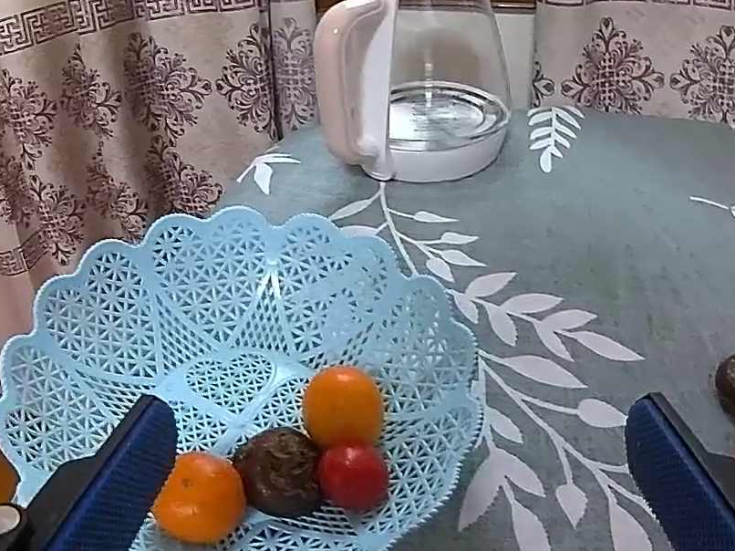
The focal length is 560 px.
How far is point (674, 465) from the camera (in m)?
0.09
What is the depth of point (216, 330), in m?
0.30
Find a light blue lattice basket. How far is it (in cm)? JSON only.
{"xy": [217, 315], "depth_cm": 30.5}
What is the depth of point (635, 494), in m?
0.22
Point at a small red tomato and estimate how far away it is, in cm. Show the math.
Position in the image: (348, 472)
Edges: (317, 478), (388, 478)
Size in pixels = 388 - 317 = 71 px
Real size ≈ 2.9 cm
Depth = focal length × real size / size in pixels = 560 × 2.9 / 71 = 22.9 cm
